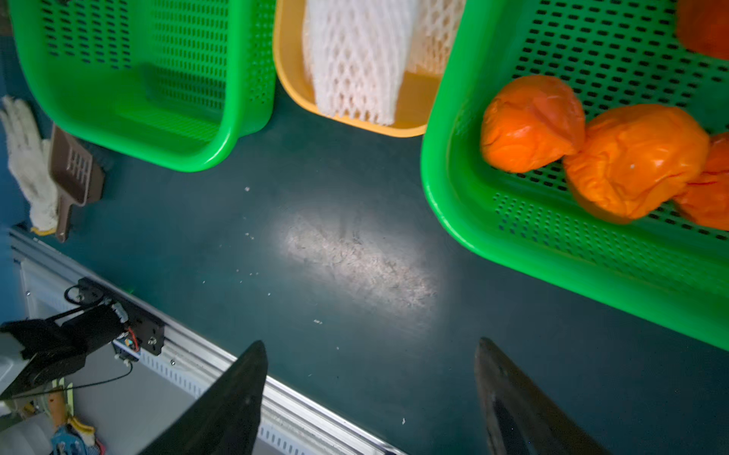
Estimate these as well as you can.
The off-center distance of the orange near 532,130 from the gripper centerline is 11.0 centimetres to the right.
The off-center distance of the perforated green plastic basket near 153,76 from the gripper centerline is 28.4 centimetres to the left.
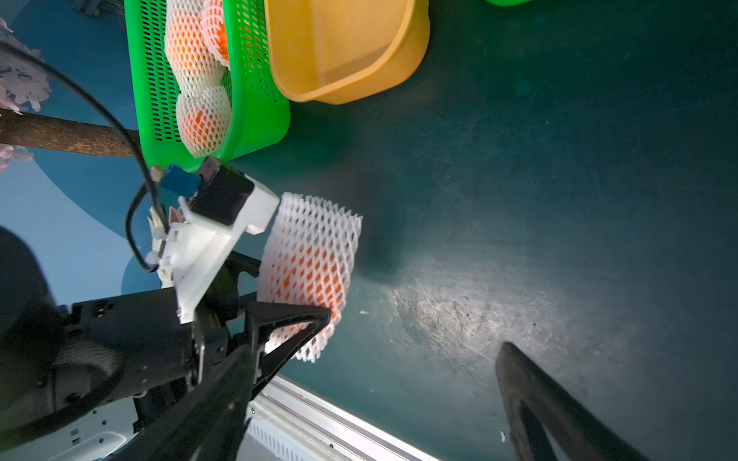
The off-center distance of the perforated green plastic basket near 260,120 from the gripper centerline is 12.9 centimetres to the left.
